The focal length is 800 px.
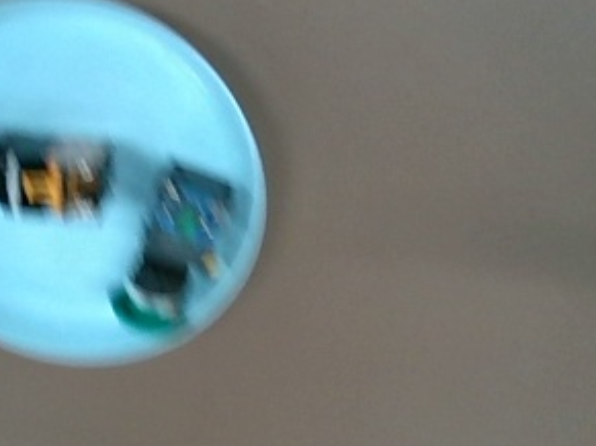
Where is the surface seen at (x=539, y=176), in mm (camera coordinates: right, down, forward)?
(112, -22, 387)

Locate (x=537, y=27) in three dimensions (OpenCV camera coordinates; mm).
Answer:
(104, -86, 356)

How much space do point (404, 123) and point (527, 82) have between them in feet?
0.19

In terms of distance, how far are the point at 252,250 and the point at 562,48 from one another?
6.55 inches

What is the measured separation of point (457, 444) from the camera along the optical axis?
454 mm

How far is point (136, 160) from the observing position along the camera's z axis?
14.67 inches

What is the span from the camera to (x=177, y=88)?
0.36 metres

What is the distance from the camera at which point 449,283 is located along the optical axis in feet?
1.35

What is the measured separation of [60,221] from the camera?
0.39 meters

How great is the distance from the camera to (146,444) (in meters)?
0.45

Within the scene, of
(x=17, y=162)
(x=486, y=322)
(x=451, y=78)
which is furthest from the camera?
(x=486, y=322)

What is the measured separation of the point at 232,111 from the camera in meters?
0.35

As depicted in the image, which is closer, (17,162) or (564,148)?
(17,162)

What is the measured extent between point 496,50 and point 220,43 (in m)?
0.12

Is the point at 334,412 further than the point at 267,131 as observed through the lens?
Yes

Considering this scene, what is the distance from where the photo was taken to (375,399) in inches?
17.32

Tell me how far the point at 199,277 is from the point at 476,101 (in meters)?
0.15

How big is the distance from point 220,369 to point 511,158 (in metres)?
0.18

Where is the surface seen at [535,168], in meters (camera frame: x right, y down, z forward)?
(0.110, -0.026, 0.385)

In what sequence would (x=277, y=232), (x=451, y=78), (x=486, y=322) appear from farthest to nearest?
(x=486, y=322) > (x=277, y=232) > (x=451, y=78)

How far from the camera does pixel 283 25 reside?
351 mm

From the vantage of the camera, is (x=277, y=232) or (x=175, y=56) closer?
(x=175, y=56)

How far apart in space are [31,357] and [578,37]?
315mm
